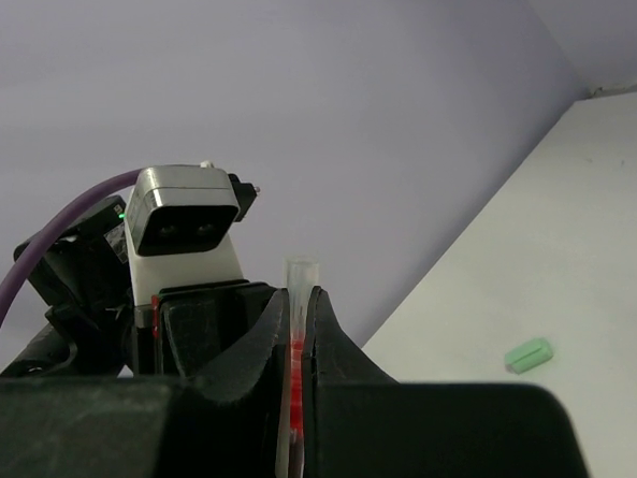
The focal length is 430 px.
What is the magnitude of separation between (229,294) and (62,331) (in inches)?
5.08

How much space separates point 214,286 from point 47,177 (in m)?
0.473

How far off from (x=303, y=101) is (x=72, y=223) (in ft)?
1.498

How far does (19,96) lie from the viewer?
21.21 inches

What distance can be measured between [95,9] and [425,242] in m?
0.582

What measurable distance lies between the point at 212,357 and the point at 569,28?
2.437ft

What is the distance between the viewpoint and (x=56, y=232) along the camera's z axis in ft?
0.750

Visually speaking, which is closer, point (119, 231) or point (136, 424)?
point (136, 424)

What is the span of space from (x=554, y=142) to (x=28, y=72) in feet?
2.471

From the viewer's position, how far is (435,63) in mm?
665

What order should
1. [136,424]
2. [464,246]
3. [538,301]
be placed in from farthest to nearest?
[464,246] > [538,301] > [136,424]

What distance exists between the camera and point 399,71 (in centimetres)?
65.5

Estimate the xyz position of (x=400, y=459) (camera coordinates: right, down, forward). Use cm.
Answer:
(0.6, 1.6, 3.0)

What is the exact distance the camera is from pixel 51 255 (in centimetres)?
24.4

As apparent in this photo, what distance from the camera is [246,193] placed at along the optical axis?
20.9 centimetres

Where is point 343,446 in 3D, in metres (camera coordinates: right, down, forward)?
(0.002, 0.015, 0.030)

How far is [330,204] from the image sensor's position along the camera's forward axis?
0.671m

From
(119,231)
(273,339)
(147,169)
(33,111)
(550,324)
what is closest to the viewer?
(273,339)

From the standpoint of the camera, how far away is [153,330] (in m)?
0.202

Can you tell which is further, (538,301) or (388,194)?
(388,194)

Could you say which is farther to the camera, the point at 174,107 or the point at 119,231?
the point at 174,107

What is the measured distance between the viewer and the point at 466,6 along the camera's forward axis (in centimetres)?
65.8

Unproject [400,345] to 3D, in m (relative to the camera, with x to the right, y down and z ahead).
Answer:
(0.119, 0.155, 0.616)
